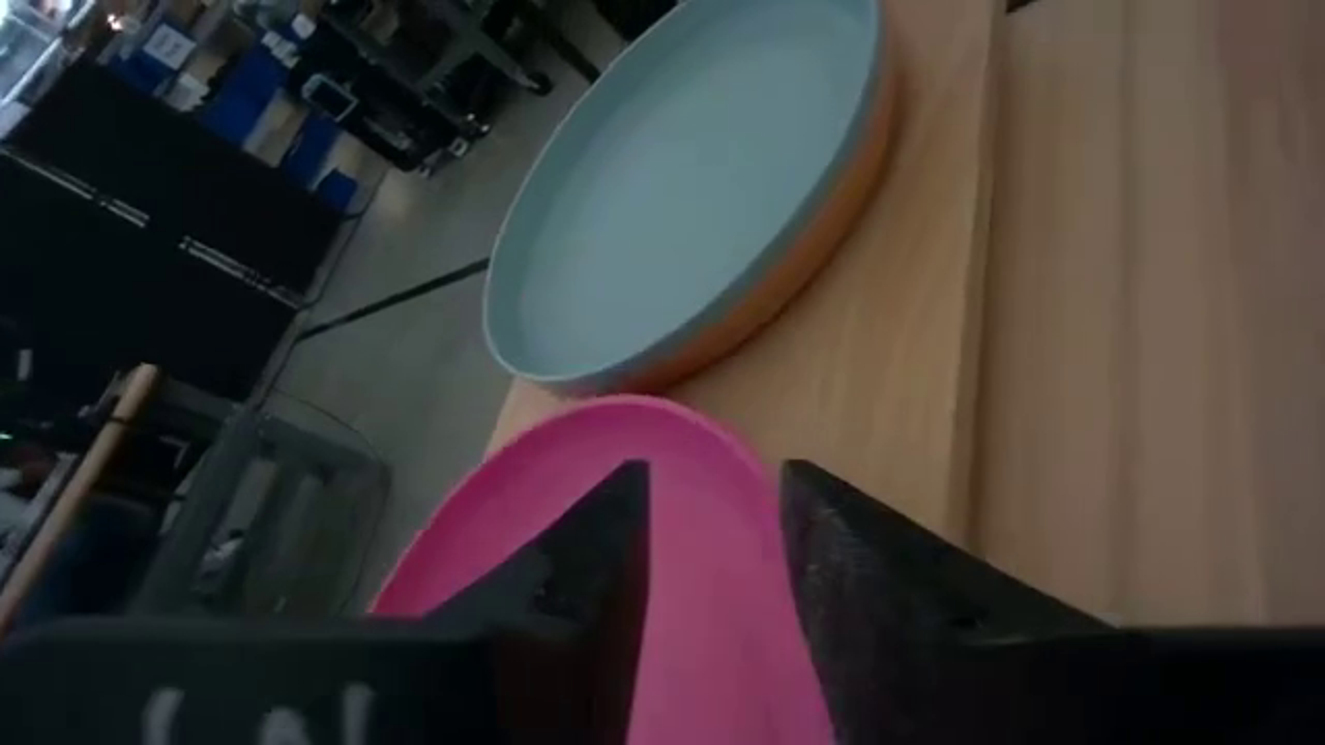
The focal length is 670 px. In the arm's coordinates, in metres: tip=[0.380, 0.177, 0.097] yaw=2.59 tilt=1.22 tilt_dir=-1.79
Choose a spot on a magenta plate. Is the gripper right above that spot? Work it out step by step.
Magenta plate: pixel (707, 543)
Going straight down, the gripper lands at: (970, 656)
Error right in the picture: about -0.042 m
Error up in the picture: about 0.026 m
Picture right, in the arm's axes = (cos(yaw), sin(yaw)) = (cos(2.59), sin(2.59)) = (-0.852, 0.524)
Picture up, in the arm's axes = (-sin(yaw), cos(yaw)) = (-0.524, -0.852)
Move = error right * picture right + error up * picture up = -0.042 * (-0.852, 0.524) + 0.026 * (-0.524, -0.852) = (0.022, -0.044) m
New position = tip + move = (0.380, 0.177) + (0.022, -0.044) = (0.402, 0.133) m
Length of the move = sqrt(0.022^2 + (-0.044)^2) = 0.049 m
Lined up (within 0.02 m)? 0.049 >= 0.02, so no
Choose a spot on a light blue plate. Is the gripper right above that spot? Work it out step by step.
Light blue plate: pixel (694, 176)
Going straight down, the gripper lands at: (970, 656)
Error right in the picture: about -0.032 m
Error up in the picture: about 0.178 m
Picture right, in the arm's axes = (cos(yaw), sin(yaw)) = (cos(2.59), sin(2.59)) = (-0.852, 0.524)
Picture up, in the arm's axes = (-sin(yaw), cos(yaw)) = (-0.524, -0.852)
Move = error right * picture right + error up * picture up = -0.032 * (-0.852, 0.524) + 0.178 * (-0.524, -0.852) = (-0.066, -0.168) m
New position = tip + move = (0.380, 0.177) + (-0.066, -0.168) = (0.314, 0.009) m
Length of the move = sqrt((-0.066)^2 + (-0.168)^2) = 0.180 m
Lined up (within 0.02 m)? 0.180 >= 0.02, so no
